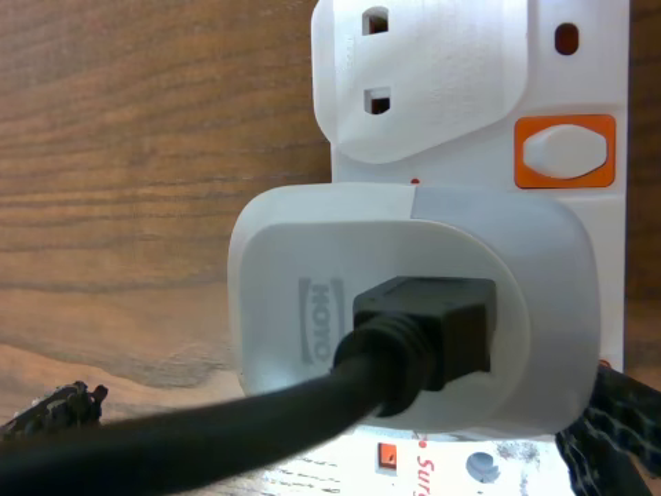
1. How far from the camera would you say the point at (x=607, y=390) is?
about 81 millimetres
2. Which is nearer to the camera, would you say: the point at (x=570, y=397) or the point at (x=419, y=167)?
the point at (x=570, y=397)
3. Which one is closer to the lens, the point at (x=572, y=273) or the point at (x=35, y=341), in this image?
the point at (x=572, y=273)
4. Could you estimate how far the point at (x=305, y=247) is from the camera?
about 84 millimetres
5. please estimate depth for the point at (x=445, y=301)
about 57 millimetres
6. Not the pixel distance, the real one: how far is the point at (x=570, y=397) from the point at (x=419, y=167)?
about 57 millimetres
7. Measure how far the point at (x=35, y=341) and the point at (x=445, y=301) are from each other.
about 197 millimetres
